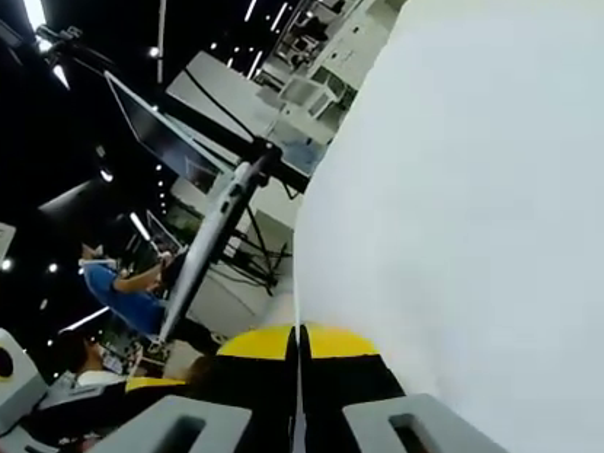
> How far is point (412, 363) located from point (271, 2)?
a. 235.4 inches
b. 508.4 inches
a.
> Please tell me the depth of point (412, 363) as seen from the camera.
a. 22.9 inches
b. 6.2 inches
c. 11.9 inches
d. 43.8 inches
b.
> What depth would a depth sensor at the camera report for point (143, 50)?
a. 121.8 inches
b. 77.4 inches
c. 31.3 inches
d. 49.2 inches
a.
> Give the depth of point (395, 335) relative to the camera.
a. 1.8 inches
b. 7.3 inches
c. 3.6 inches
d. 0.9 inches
b.
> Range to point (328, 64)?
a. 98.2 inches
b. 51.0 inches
a.
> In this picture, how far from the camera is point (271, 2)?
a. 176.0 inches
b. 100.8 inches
a.
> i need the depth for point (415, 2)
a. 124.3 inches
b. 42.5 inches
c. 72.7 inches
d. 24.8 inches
d.
